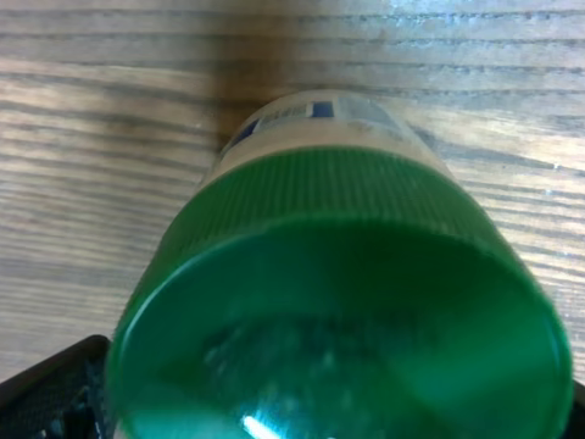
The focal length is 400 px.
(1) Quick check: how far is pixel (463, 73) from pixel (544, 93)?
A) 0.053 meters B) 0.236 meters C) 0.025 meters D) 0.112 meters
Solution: C)
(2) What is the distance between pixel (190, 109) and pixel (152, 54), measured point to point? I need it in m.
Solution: 0.018 meters
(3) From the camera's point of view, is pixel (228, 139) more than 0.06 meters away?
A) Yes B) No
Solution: A)
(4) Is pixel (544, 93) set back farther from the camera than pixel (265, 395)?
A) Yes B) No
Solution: A)
